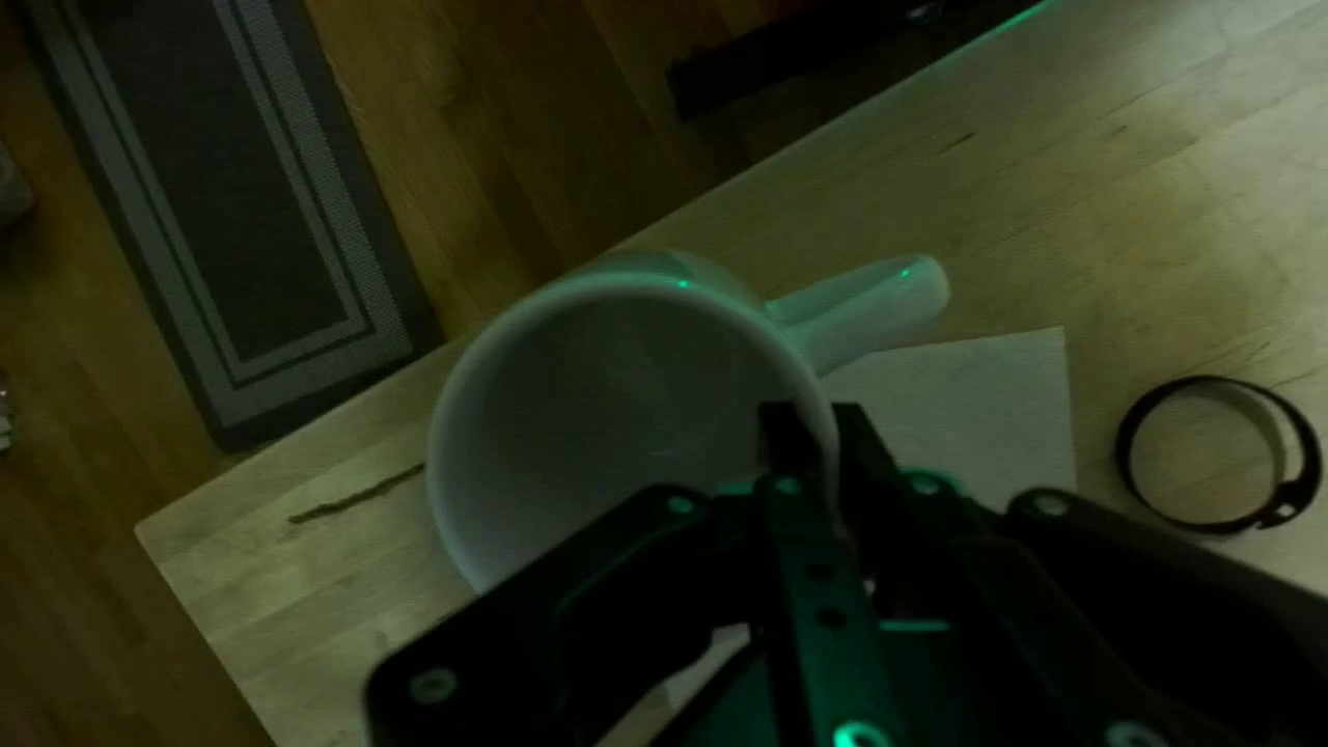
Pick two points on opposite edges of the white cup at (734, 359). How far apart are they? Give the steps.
Physical span ≈ 12.5 cm
Endpoints: (427, 463), (947, 288)
Span in the image = √((947 - 427)² + (463 - 288)²) = 549 px
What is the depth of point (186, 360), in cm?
136.7
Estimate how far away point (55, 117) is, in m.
1.31
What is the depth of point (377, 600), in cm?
35.4
